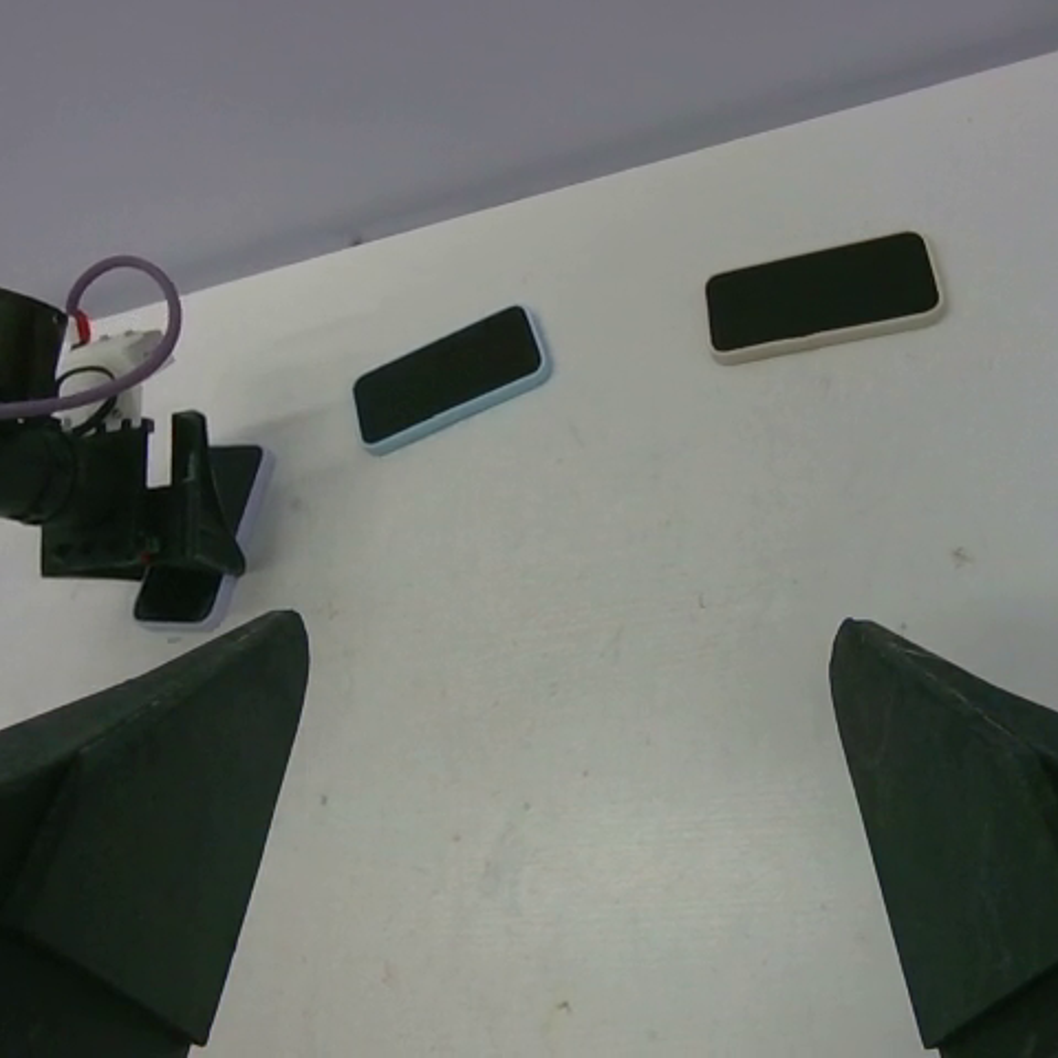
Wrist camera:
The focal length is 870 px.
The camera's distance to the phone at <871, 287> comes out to 0.560 m.
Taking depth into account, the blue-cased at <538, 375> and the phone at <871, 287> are 0.230 m apart.
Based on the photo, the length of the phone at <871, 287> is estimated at 0.146 m.
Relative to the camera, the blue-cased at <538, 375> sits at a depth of 0.614 m.
